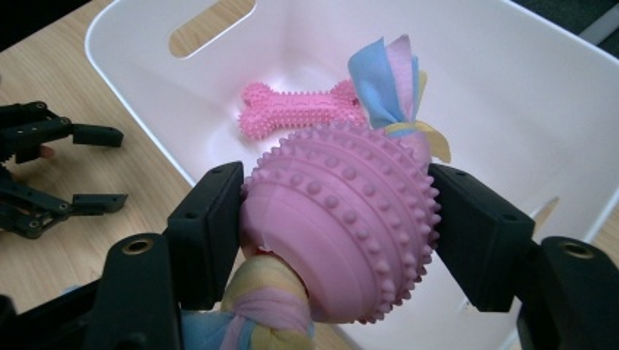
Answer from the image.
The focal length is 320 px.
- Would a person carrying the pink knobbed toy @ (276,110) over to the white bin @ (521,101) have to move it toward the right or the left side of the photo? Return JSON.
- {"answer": "right"}
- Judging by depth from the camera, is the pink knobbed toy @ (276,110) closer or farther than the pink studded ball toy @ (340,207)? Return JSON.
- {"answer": "farther"}
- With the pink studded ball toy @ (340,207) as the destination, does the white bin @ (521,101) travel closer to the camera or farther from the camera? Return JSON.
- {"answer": "closer"}
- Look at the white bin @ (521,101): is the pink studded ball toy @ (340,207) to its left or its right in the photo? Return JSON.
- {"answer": "left"}
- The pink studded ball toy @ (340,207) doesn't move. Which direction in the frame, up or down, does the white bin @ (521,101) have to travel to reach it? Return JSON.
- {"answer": "down"}
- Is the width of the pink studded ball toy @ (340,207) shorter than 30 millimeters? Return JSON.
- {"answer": false}
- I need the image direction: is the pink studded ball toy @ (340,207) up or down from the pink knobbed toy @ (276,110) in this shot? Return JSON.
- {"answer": "down"}
